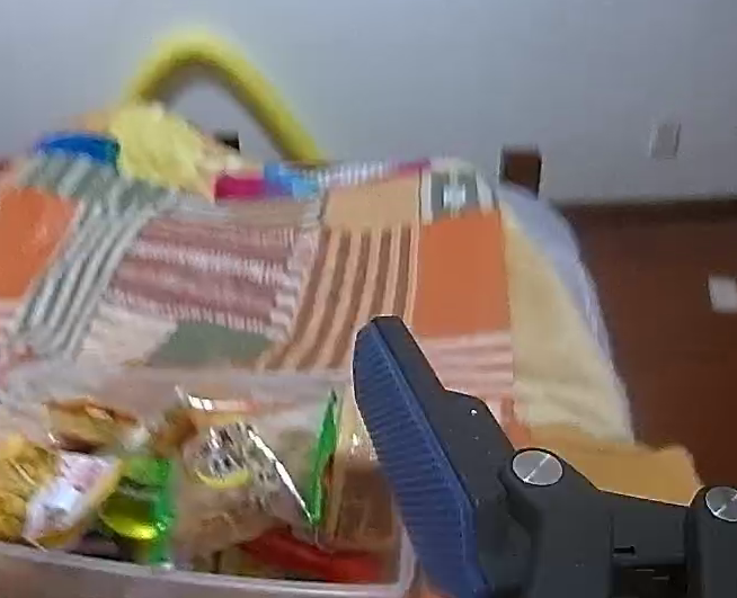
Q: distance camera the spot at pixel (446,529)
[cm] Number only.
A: 8.4
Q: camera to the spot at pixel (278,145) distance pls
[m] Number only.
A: 1.700
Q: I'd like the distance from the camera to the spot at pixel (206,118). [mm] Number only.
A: 1655
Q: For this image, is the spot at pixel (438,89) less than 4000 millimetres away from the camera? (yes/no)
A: Yes.
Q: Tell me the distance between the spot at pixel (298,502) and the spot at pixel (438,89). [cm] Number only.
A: 150.3
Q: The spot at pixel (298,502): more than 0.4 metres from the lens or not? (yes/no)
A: No.
